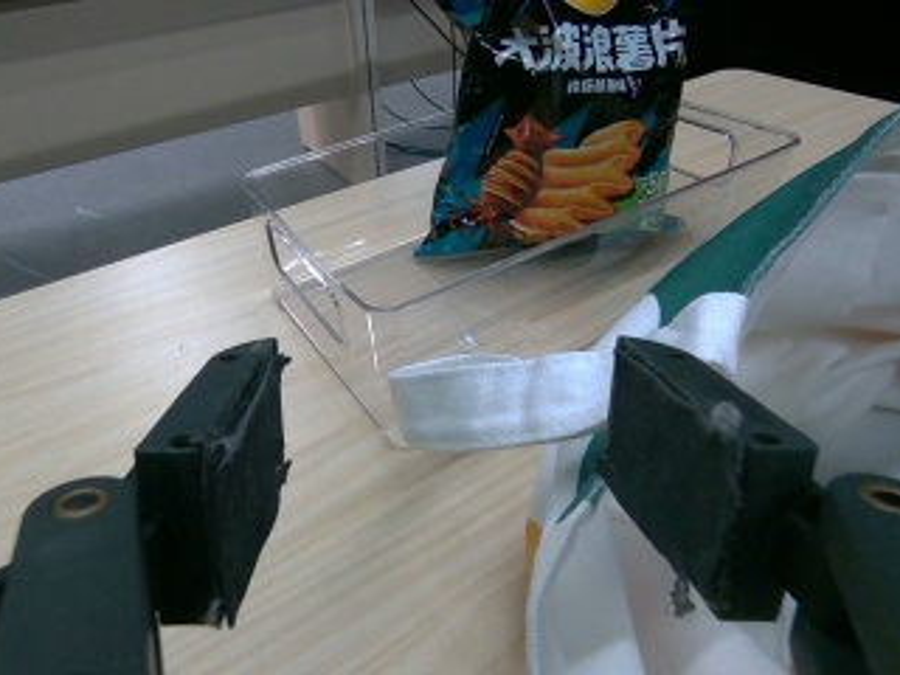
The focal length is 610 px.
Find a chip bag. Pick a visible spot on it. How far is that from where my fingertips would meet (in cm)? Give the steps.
Where the fingertips would meet: pixel (454, 373), depth ≈ 11.2 cm
Chip bag: pixel (575, 63), depth ≈ 29.0 cm
Forward = object depth - fingertip depth = 29.0 - 11.2 = 17.8 cm
Right of the fingertips ≈ 7.5 cm
Down from the fingertips ≈ -13.7 cm
Distance = sqrt(forward^2 + right^2 + down^2) = sqrt(17.8^2 + 7.5^2 + (-13.7)^2) = 23.7 cm
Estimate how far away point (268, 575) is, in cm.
22.9
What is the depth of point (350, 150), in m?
0.356
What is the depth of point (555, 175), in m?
0.323
